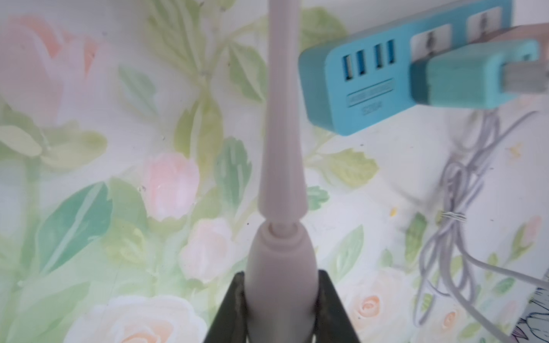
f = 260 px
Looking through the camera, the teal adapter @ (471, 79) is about 5 in away.
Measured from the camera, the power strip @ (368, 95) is 6 in away.
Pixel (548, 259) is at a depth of 16 in.
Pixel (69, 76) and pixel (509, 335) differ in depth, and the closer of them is pixel (69, 76).
